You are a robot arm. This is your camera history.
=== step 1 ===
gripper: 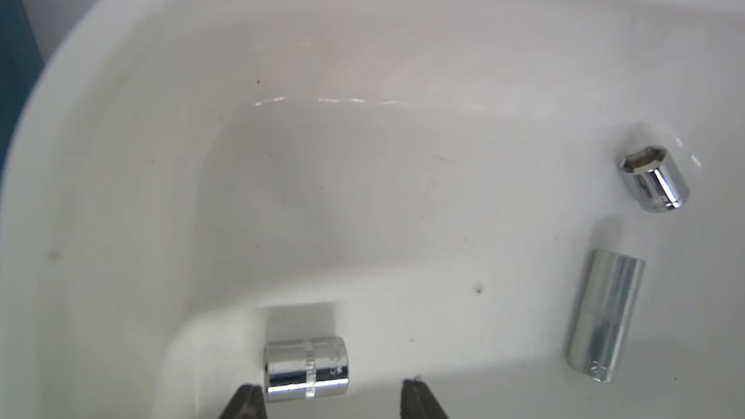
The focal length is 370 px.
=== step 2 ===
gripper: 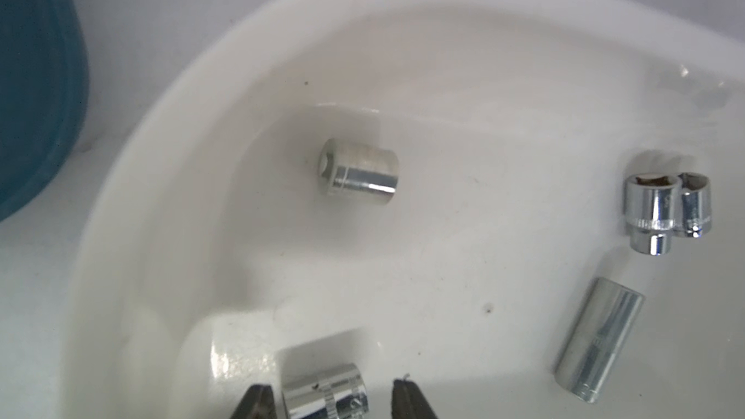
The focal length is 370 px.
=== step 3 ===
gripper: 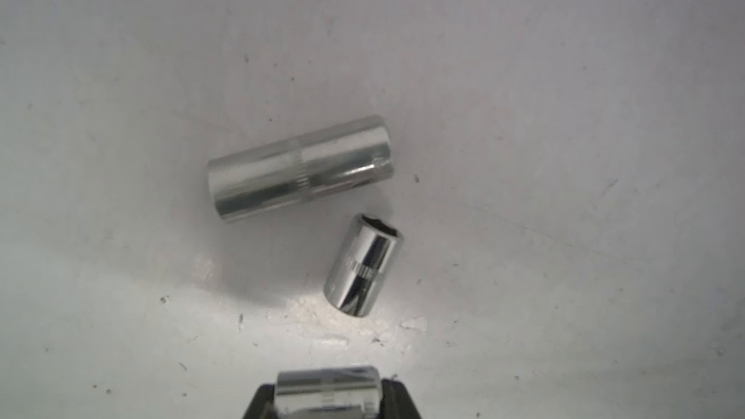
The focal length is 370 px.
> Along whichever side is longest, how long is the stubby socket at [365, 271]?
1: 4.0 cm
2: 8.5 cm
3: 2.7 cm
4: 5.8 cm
3
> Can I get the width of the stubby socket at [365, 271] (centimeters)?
1.4 cm
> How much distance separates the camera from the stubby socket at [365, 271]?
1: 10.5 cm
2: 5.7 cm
1
